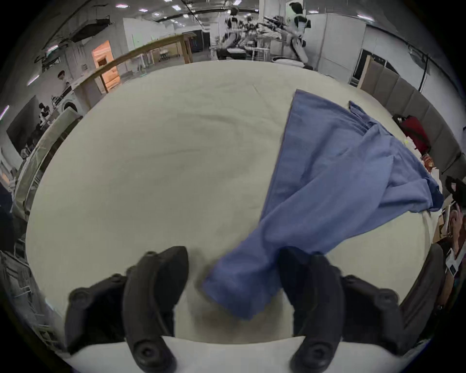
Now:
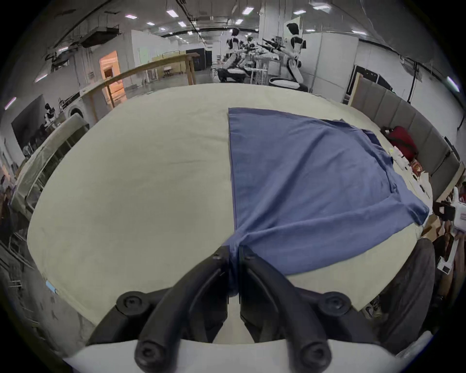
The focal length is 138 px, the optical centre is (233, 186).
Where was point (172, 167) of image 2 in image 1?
[158, 161]
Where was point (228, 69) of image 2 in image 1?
[228, 49]
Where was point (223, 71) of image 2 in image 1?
[222, 51]
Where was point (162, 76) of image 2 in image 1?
[158, 60]
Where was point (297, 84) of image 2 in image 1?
[302, 64]
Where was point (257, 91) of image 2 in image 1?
[263, 67]
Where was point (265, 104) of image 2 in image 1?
[274, 79]
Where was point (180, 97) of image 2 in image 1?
[174, 76]
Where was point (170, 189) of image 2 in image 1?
[154, 196]
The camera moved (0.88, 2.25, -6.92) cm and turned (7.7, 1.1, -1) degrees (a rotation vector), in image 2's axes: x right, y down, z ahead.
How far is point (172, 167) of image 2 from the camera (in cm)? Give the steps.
Same point in image 1: (158, 161)
Lens distortion: too large to triangulate
Estimated depth ~ 22.9 cm
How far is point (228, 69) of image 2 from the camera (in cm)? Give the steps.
Same point in image 1: (228, 49)
Lens distortion: too large to triangulate
Estimated depth ~ 256.8 cm
